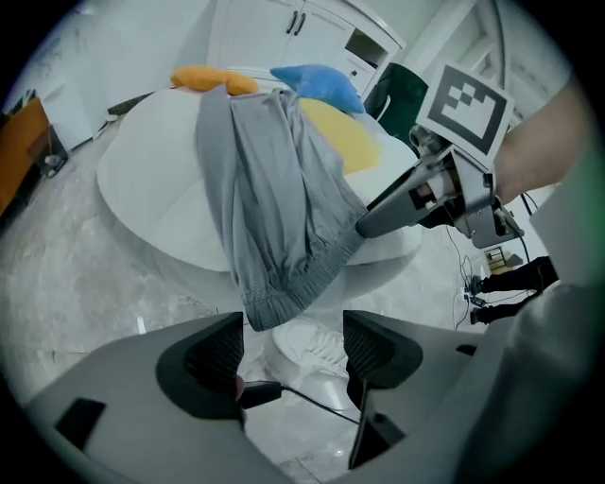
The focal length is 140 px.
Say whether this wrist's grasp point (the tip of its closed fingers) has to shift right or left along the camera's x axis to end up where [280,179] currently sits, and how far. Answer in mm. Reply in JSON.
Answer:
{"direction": "left", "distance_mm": 26}

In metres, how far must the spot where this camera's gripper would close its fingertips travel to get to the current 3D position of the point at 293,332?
0.180

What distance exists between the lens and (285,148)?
0.429 ft

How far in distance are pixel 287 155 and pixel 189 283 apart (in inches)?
6.73

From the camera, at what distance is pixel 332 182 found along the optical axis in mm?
136

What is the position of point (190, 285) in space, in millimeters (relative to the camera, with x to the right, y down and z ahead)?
(-123, 48, 133)

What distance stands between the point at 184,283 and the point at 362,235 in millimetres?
210

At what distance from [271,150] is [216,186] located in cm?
6.4

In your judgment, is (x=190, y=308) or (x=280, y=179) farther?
(x=190, y=308)

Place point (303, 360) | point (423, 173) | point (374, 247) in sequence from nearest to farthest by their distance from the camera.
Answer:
1. point (423, 173)
2. point (374, 247)
3. point (303, 360)

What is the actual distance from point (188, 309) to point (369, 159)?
0.486 metres

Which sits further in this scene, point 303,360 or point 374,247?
point 303,360

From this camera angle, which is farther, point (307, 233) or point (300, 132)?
point (300, 132)

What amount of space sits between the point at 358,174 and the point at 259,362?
0.401m

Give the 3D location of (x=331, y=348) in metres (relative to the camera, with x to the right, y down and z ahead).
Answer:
(0.059, 0.200, 0.230)

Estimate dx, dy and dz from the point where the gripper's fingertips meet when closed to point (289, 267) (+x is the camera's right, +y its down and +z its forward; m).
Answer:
(-0.016, -0.035, -0.003)

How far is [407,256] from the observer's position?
211 mm

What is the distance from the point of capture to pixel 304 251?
0.373 feet

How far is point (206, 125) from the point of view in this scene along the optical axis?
0.376ft

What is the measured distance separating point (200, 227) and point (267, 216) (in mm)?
75

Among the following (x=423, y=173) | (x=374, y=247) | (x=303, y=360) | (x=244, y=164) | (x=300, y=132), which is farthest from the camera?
(x=303, y=360)

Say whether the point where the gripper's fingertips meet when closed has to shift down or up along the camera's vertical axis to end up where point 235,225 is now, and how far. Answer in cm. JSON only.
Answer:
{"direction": "up", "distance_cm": 6.6}

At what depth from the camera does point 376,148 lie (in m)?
0.290

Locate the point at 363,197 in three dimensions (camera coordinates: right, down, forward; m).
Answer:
(0.102, -0.074, 0.212)

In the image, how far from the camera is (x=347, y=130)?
0.894ft

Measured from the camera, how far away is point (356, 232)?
0.514 feet

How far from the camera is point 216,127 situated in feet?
0.381
